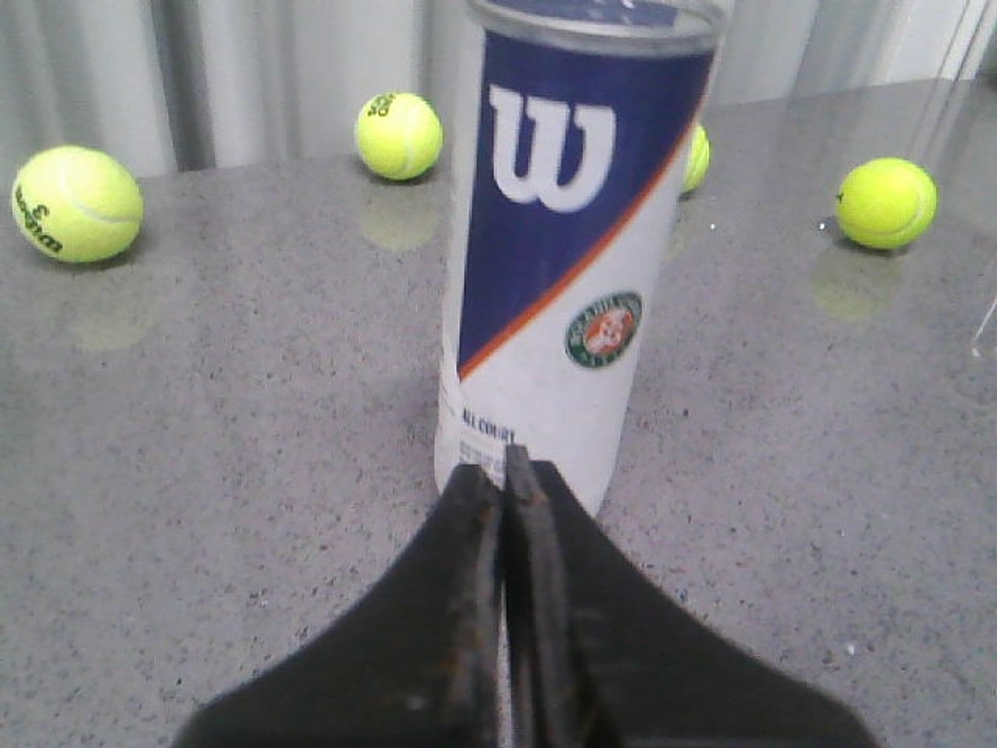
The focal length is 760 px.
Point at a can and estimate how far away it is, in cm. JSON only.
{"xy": [563, 264], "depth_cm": 22.0}
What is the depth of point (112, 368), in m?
0.381
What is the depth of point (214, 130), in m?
0.594
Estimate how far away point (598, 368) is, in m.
0.248
